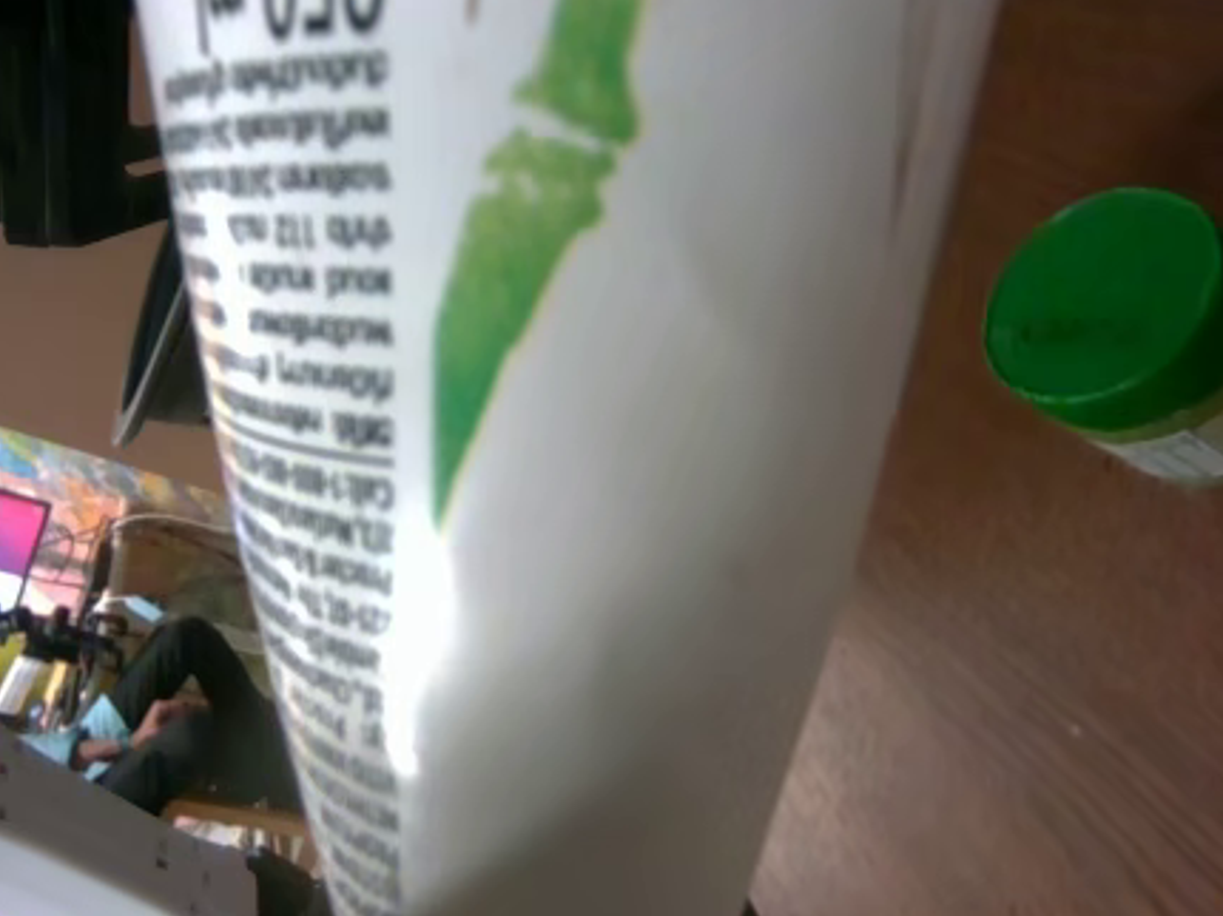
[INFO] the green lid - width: 70 mm
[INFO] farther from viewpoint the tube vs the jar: The jar
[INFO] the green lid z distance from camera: 252 mm
